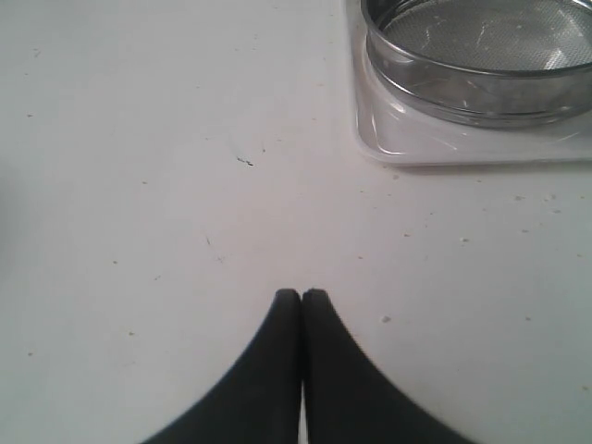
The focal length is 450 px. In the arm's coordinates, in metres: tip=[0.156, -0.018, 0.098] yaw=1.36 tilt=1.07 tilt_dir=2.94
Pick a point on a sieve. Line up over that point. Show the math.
Sieve: pixel (482, 76)
Spot straight below the gripper: (301, 432)
Gap right in the picture ≈ 0.112 m
Gap up in the picture ≈ 0.185 m
Picture right, in the arm's axes = (cos(yaw), sin(yaw)) = (cos(1.36), sin(1.36)) = (0.209, 0.978)
Picture up, in the arm's axes = (-sin(yaw), cos(yaw)) = (-0.978, 0.209)
Move = gap right * picture right + gap up * picture up = 0.112 * (0.209, 0.978) + 0.185 * (-0.978, 0.209) = (-0.158, 0.148) m
Target = tip + move = (0.156, -0.018) + (-0.158, 0.148) = (-0.002, 0.130) m
Distance to move = sqrt((-0.158)^2 + 0.148^2) = 0.216 m
Lined up already (within 0.02 m)? 0.216 >= 0.02, so no
